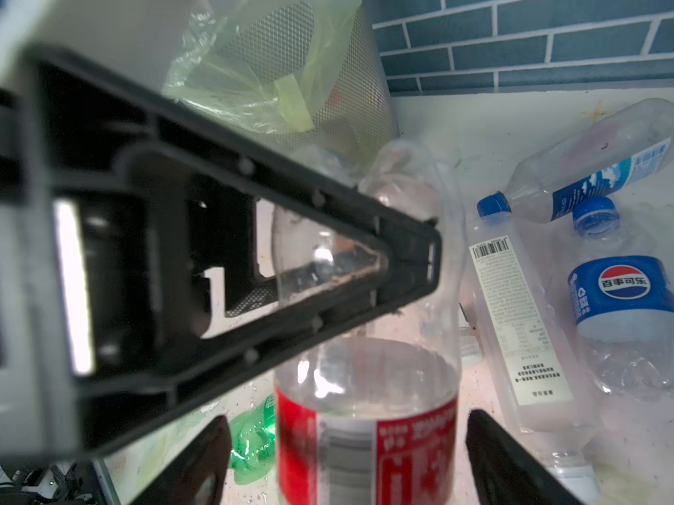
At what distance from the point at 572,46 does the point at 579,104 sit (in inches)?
2.70

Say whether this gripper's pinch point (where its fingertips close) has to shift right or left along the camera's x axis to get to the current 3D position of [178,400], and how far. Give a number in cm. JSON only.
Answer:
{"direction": "left", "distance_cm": 3.3}

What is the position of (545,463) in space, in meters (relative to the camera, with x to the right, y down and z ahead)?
(0.147, 0.139, 0.189)

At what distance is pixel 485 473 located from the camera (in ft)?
0.251

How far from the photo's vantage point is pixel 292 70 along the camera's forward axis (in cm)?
26.1

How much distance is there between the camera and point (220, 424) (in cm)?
8.7

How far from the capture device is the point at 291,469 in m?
0.078

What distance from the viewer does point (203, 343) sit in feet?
0.196

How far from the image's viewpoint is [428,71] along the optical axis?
0.473 meters

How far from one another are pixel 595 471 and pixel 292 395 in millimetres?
263

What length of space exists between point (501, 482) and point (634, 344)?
19.2 cm

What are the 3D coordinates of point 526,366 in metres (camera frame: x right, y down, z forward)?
(0.137, 0.077, 0.199)

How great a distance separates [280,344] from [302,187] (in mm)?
33

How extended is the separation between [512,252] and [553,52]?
0.293 meters

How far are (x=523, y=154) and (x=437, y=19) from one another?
0.218 meters

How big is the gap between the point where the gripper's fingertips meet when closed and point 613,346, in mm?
211

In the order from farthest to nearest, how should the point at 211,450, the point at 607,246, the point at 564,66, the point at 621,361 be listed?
1. the point at 564,66
2. the point at 607,246
3. the point at 621,361
4. the point at 211,450

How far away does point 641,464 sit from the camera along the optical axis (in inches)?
7.43

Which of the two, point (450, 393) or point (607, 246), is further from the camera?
point (607, 246)

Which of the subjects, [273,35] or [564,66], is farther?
[564,66]

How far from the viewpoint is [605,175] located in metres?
0.244

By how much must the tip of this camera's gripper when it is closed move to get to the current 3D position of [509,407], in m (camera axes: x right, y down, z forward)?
(0.123, 0.051, 0.106)

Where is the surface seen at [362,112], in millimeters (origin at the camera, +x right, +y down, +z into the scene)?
(31, -155, 344)

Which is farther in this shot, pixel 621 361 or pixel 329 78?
pixel 329 78

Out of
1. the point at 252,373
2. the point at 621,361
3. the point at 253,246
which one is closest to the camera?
the point at 252,373

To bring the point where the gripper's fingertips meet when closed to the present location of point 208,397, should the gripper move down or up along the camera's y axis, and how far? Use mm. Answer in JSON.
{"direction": "up", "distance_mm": 27}

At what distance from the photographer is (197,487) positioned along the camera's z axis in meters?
0.072
